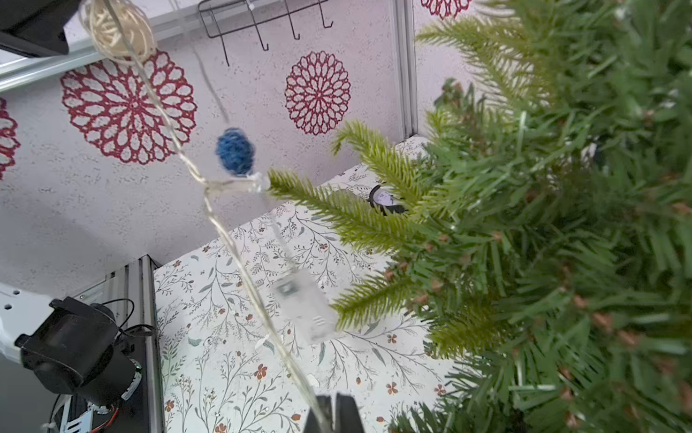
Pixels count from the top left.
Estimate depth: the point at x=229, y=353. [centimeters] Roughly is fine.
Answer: 46 cm.
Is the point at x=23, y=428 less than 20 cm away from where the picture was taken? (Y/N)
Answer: N.
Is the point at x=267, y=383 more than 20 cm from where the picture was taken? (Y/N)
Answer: Y.
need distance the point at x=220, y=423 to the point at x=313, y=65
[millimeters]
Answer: 660 mm.
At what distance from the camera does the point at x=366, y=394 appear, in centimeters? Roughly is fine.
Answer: 37 cm.
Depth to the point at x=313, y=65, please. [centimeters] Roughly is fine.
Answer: 72 cm.
